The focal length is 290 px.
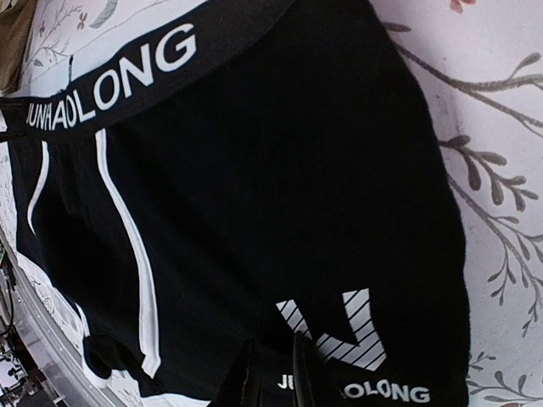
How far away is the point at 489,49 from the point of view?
0.166 feet

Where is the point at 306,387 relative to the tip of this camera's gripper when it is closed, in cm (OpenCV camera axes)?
(0.7, -0.5, -3.0)

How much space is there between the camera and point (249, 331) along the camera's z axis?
103mm

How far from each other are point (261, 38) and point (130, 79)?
6.6 cm

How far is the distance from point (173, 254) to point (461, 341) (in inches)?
4.27

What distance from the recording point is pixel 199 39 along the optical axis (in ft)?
0.281

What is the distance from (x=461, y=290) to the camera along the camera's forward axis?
6.6 centimetres

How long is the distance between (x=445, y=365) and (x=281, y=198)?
0.251 ft

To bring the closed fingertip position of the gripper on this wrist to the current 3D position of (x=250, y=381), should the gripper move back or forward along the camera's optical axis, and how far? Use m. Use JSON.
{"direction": "back", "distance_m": 0.027}

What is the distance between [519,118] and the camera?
0.167 ft

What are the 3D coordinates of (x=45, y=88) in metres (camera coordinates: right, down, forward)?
(-0.164, -0.081, 0.152)

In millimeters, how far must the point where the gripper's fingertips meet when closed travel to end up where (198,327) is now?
42

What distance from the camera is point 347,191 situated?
0.077 meters

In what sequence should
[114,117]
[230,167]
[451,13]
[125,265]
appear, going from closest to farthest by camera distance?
[451,13]
[230,167]
[114,117]
[125,265]

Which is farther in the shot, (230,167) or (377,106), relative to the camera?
(230,167)

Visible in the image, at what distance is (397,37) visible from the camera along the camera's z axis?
0.199 ft

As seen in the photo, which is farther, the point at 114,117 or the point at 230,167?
the point at 114,117

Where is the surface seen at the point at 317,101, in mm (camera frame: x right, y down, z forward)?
(12, -27, 74)

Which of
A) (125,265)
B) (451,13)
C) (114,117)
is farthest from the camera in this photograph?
(125,265)

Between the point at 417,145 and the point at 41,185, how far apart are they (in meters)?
0.234

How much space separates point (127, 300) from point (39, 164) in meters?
0.131

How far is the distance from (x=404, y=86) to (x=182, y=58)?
0.242 ft

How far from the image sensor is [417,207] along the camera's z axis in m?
0.068

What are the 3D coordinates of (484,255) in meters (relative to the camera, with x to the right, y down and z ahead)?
(0.056, 0.014, 0.062)

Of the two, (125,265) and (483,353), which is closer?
(483,353)

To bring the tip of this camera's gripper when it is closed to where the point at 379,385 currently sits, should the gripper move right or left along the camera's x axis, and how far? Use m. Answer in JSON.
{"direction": "right", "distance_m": 0.036}

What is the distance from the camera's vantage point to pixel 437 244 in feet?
0.221
